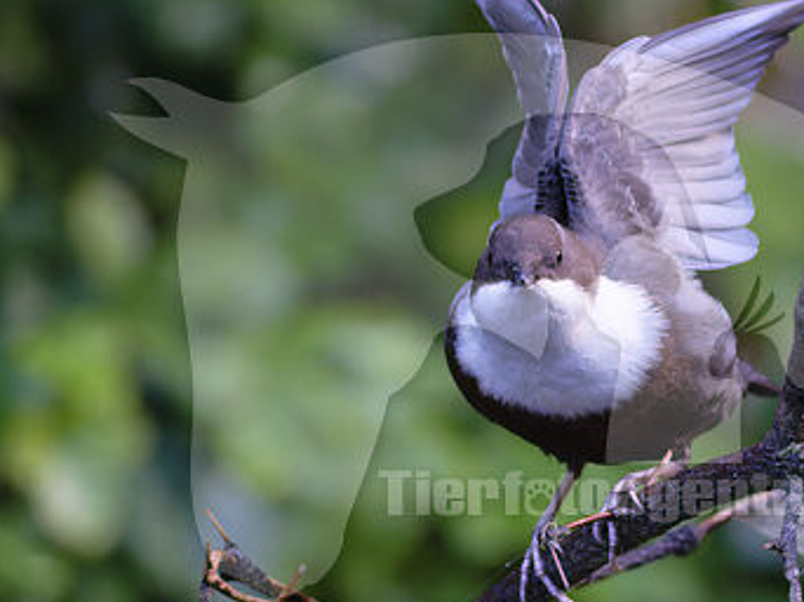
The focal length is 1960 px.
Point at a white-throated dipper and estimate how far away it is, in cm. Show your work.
Position in the image: (614, 241)
Endpoints: (558, 598), (642, 38)
Size in the image = √((642 − 558)² + (598 − 38)²) = 566 px
Actual size ≈ 13.9 cm
Depth = focal length × actual size / size in the image = 1960 × 13.9 / 566 = 48.1 cm
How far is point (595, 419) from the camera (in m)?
0.485
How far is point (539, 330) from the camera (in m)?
0.474
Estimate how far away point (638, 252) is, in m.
0.489
